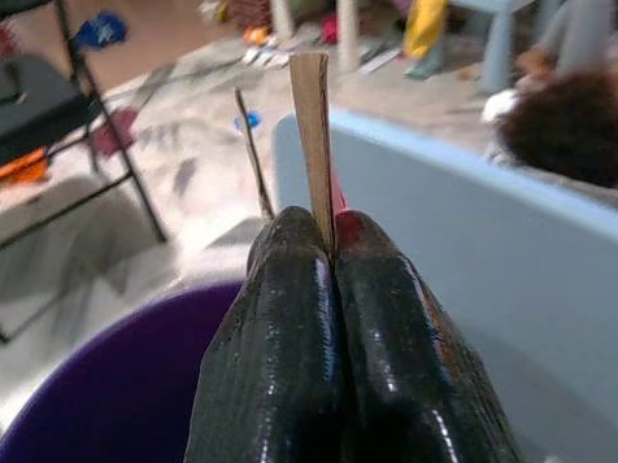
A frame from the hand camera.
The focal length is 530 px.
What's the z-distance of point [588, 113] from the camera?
80.0 cm
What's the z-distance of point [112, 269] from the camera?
117.7 cm
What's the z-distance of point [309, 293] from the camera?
6.6 cm
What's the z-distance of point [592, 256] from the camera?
30.8 cm
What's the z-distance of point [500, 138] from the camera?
85.1 cm
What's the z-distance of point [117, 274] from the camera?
116.6 cm
